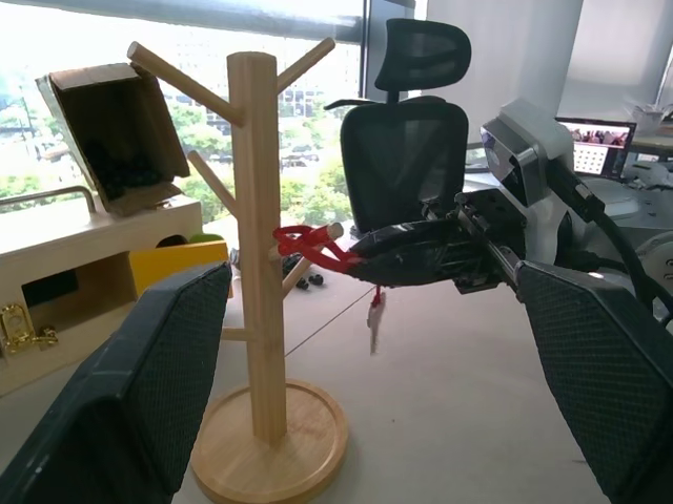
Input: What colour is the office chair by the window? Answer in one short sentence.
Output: The office chair is black.
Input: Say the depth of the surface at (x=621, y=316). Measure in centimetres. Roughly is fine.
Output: Around 7 centimeters.
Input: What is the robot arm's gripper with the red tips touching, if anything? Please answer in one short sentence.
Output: Its red tips are at the end of a peg on the wooden stand.
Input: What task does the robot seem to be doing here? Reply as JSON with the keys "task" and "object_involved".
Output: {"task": "hanging something on or taking something off a peg of the stand", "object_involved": "a small item dangling below the red gripper tips"}
